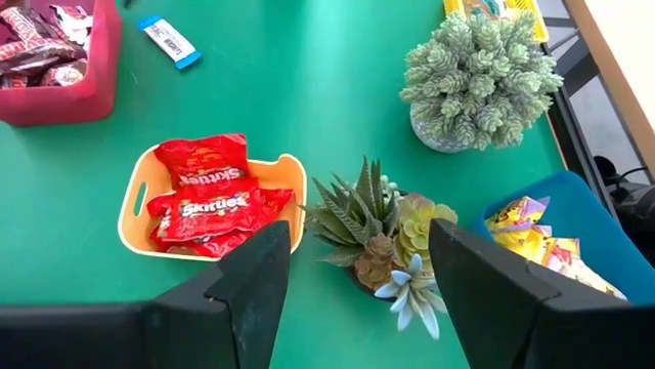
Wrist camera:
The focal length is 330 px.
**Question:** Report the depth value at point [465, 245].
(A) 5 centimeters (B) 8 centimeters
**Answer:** B

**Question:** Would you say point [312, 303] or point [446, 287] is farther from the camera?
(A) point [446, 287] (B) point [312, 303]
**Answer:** B

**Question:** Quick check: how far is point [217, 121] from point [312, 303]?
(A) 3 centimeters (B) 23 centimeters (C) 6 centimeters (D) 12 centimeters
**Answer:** B

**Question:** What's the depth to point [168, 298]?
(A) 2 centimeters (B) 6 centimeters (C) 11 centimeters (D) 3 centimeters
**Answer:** B

